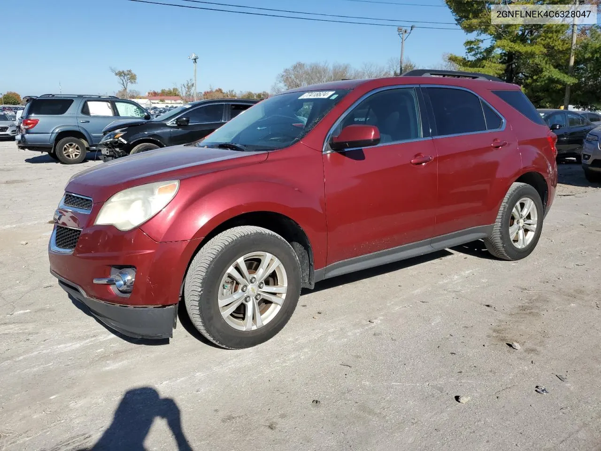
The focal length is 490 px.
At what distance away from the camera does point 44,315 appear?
153 inches

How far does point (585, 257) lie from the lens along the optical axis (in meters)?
5.34

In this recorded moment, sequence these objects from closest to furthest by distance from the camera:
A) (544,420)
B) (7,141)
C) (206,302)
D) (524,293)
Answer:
1. (544,420)
2. (206,302)
3. (524,293)
4. (7,141)

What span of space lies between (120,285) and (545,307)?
129 inches

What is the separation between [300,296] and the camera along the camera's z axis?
14.2 ft

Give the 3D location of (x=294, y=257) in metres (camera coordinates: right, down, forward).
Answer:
(-0.04, 0.22, 3.38)

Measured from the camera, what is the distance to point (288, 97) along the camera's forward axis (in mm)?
4465

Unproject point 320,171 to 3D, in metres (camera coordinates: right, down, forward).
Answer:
(0.15, -0.39, 3.54)

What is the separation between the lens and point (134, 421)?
2.56 m

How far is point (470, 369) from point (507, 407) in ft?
1.31

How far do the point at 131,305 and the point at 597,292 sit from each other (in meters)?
3.88

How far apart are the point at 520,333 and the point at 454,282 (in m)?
1.09

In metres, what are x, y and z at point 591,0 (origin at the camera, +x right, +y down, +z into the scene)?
(19.22, -14.88, 32.59)

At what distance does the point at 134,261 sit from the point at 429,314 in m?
2.27

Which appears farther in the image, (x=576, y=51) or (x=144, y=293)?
(x=576, y=51)

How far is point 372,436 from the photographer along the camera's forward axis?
8.03 feet

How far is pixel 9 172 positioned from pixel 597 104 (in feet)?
93.8

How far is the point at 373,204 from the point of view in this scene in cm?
380

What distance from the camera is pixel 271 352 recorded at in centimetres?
329

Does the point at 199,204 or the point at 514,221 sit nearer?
the point at 199,204

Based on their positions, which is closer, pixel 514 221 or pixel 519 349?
pixel 519 349

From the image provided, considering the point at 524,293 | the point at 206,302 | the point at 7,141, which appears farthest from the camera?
the point at 7,141

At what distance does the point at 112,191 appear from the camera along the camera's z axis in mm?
3043
